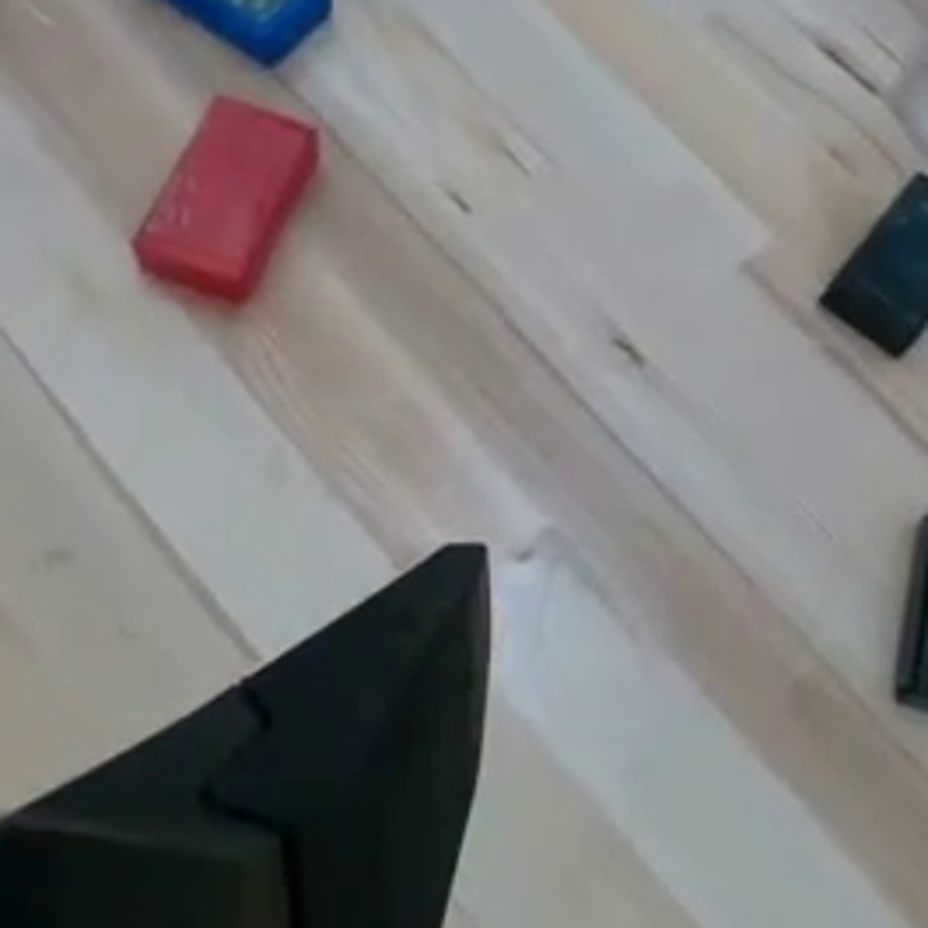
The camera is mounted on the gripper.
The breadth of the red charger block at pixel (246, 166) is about 0.038 m.
